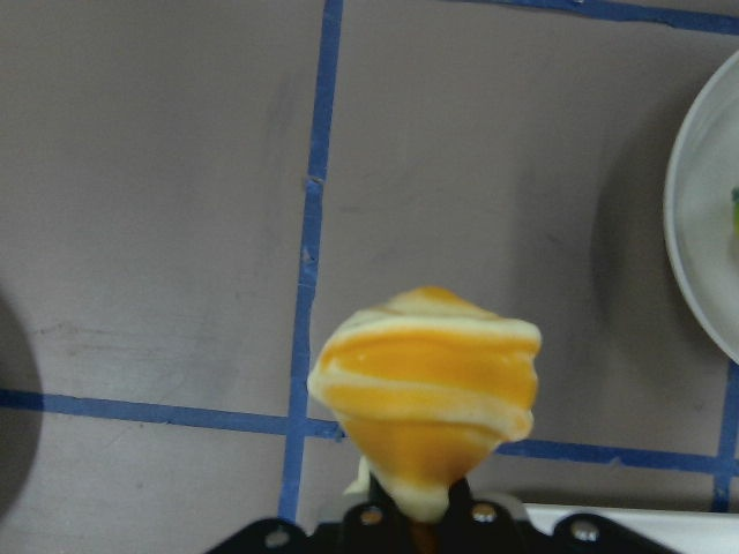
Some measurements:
> Camera distance of pixel (286, 201) (centimetres)? Answer in a sentence.
It's 28.7 cm away.
> Which object, pixel (345, 521) or pixel (360, 247), has more distance to the camera? Answer in a sentence.
I think pixel (360, 247).
> Give me the range from the camera to pixel (20, 231). (in centimetres) Tell me briefly.
Looks like 28.6 cm.
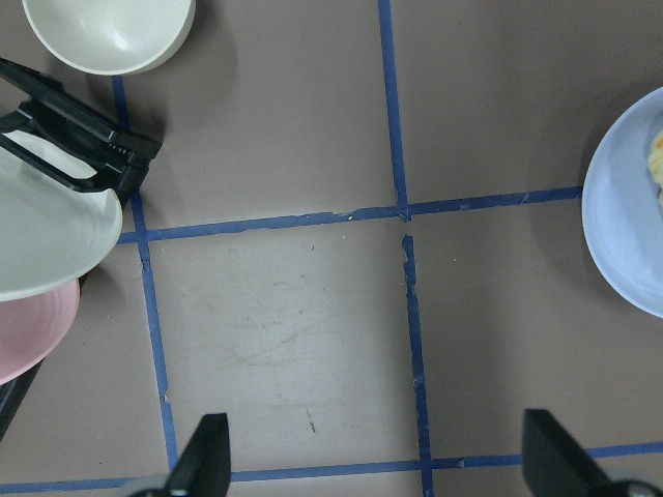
> Camera distance of pixel (420, 154) (centimetres)? Answer in a sentence.
It's 42.0 cm away.
> Which object, pixel (104, 479) or pixel (610, 54), has more distance to the camera? Answer in a sentence.
I think pixel (104, 479).
> Give me the range from the camera to pixel (209, 351). (in centimetres) Tell me briefly.
Looks like 45.2 cm.
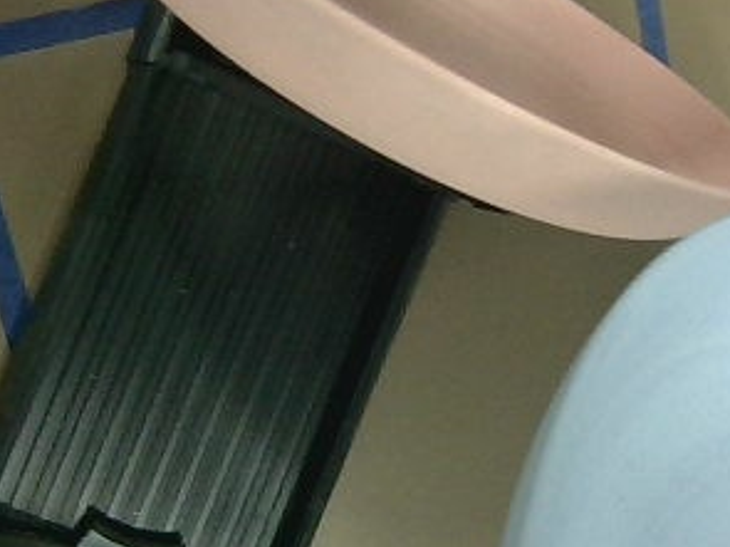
> Camera distance of pixel (661, 261) (centimetres)? Answer in a sentence.
It's 19.9 cm away.
> Which object, pixel (394, 144) or pixel (325, 189), has more distance to the camera? Answer in a sentence.
I think pixel (325, 189).
> Give me the range from the camera to pixel (379, 441). (in centimetres) Tell me briefly.
Looks like 40.4 cm.
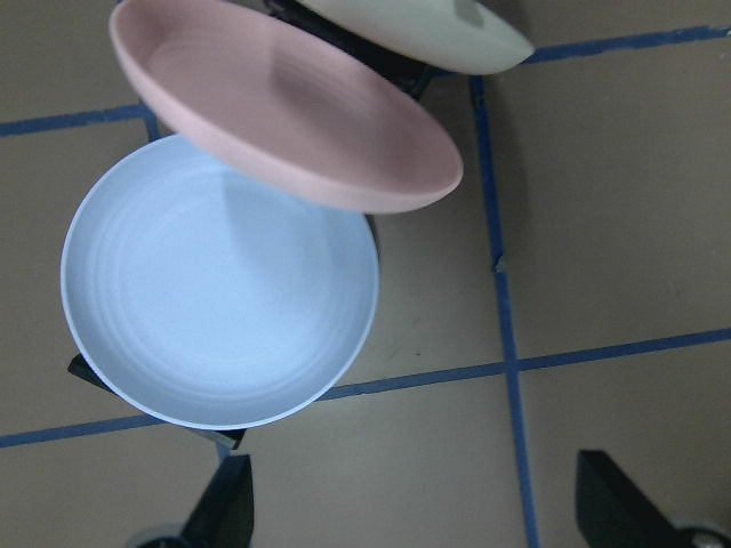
> Camera distance of pixel (514, 414) (centimetres)? Answer in a sentence.
It's 44.1 cm away.
> Which object, pixel (463, 155) or pixel (137, 35), has more distance to the camera? Answer in a sentence.
I think pixel (463, 155).
> Give me the range from the camera to pixel (533, 375). (in centimetres) Tell me briefly.
Looks like 43.7 cm.
